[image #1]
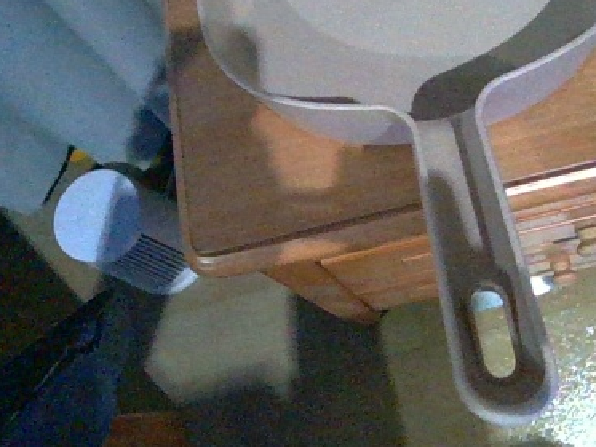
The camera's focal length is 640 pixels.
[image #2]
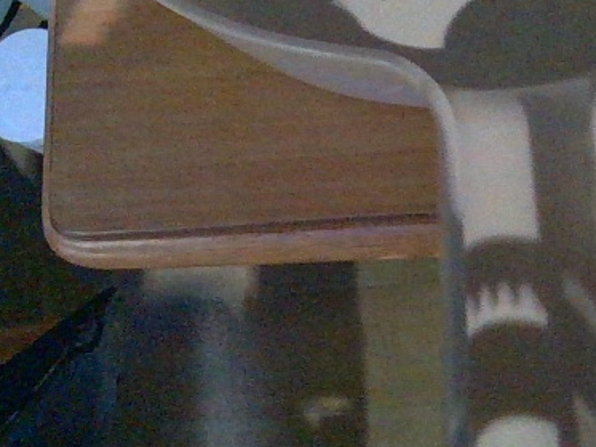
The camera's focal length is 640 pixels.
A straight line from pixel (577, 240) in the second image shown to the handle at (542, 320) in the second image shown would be 13 mm long.
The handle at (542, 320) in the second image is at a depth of 94 mm.
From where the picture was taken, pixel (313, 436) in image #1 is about 753 mm away.
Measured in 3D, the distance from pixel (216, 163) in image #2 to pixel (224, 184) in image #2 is 7 mm.
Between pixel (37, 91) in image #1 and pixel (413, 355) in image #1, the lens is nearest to pixel (37, 91) in image #1.
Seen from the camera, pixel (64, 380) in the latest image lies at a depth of 83 mm.
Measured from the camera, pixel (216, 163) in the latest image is 195 mm away.
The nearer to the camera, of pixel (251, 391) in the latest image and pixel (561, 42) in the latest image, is pixel (561, 42) in the latest image.
